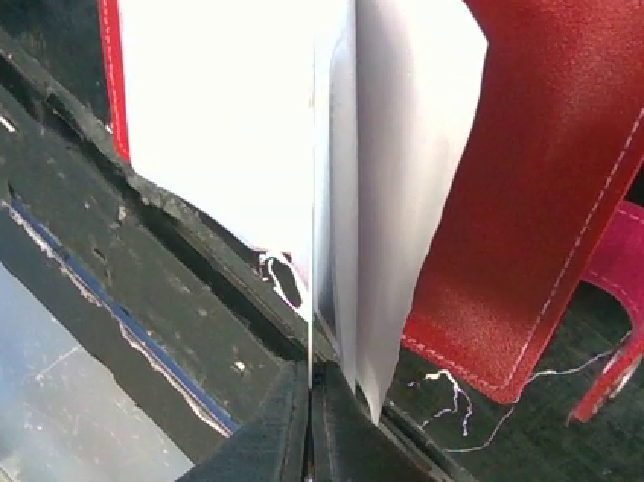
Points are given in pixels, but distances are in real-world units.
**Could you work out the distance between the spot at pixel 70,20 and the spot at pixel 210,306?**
Approx. 11.4 cm

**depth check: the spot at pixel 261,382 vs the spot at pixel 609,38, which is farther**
The spot at pixel 261,382

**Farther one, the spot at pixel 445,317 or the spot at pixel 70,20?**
The spot at pixel 70,20

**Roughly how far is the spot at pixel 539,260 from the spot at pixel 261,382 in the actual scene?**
Approx. 14.9 cm

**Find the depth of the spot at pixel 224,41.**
Approx. 17.4 cm

